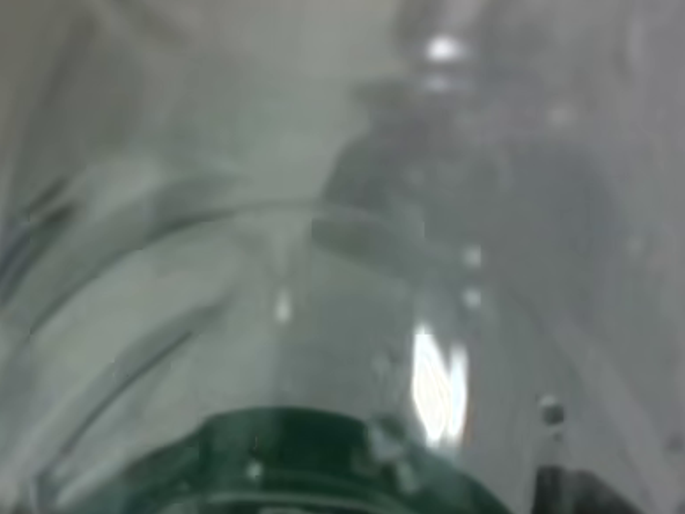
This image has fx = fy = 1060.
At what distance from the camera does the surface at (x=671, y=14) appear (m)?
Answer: 0.312 metres
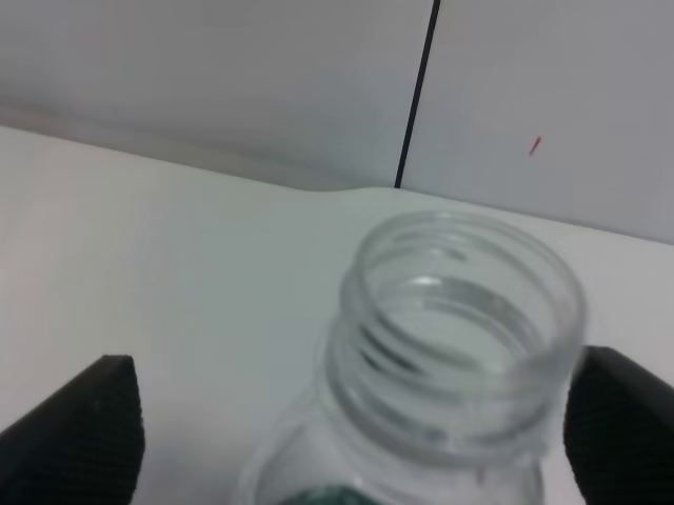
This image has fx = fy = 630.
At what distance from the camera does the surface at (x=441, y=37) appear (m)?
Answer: 0.349 metres
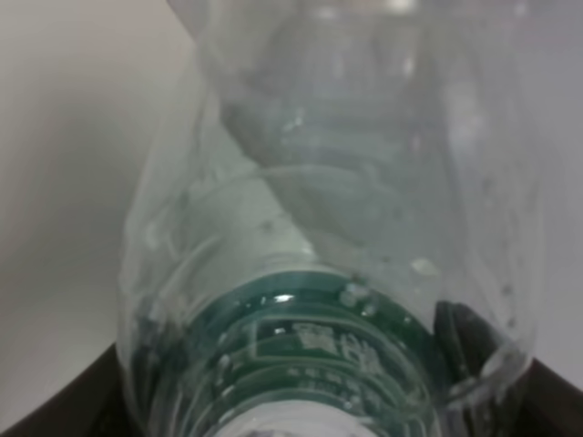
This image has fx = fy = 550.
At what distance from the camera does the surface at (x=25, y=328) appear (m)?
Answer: 0.293 metres
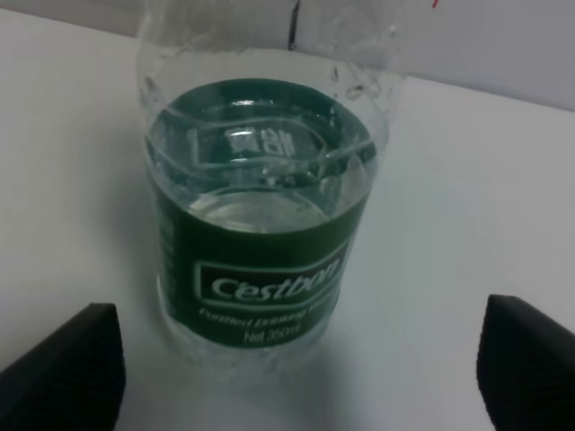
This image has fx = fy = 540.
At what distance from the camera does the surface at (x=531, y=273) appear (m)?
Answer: 0.226 metres
